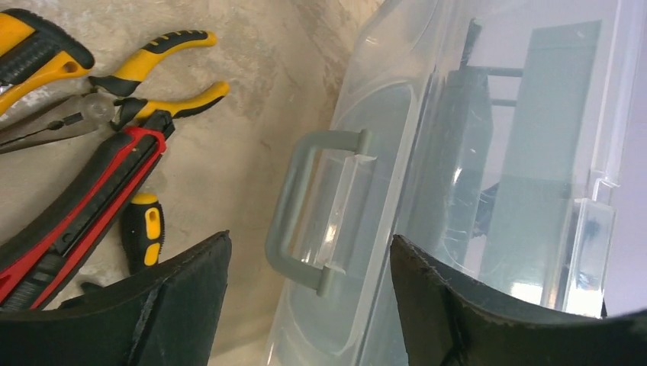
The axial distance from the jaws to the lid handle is 2.4 cm.
